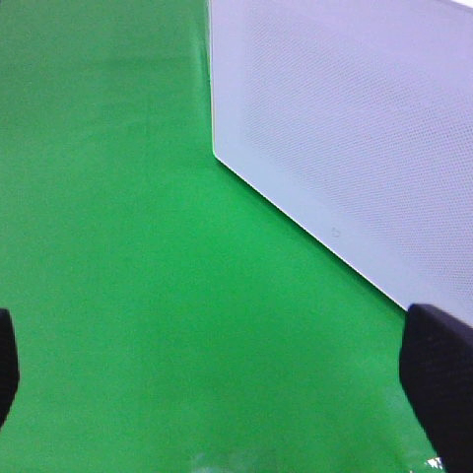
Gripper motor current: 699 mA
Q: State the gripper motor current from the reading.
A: 699 mA
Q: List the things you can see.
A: Green surface, pale textured panel, dark gripper fingers
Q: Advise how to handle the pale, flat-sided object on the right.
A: Grip it gently by an edge and avoid scraping its textured face.
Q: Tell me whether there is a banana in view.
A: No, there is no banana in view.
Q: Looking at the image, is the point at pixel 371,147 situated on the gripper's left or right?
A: right
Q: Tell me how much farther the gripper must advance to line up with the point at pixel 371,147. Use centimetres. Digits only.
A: 23.9
